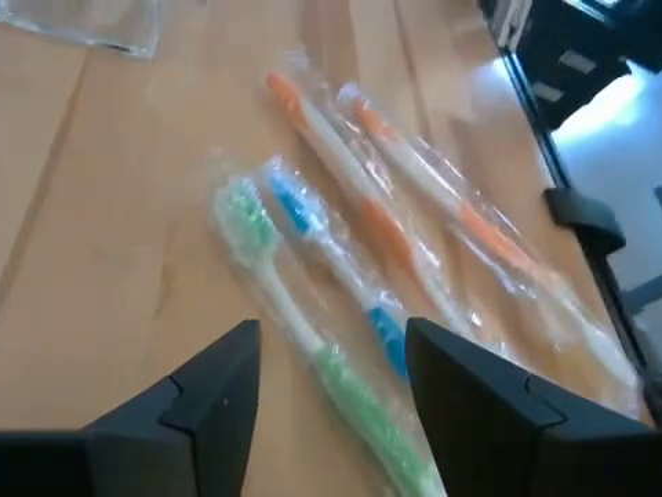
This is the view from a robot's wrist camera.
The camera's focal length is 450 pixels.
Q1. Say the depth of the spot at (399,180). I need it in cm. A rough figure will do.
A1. about 23cm

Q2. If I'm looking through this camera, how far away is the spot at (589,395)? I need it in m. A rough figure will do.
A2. about 0.21m

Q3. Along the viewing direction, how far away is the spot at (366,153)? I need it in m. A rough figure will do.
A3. about 0.22m

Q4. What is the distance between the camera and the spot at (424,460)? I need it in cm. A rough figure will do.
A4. about 15cm

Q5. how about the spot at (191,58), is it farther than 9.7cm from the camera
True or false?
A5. true

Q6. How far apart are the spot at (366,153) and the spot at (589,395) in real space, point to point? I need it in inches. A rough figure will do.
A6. about 6in

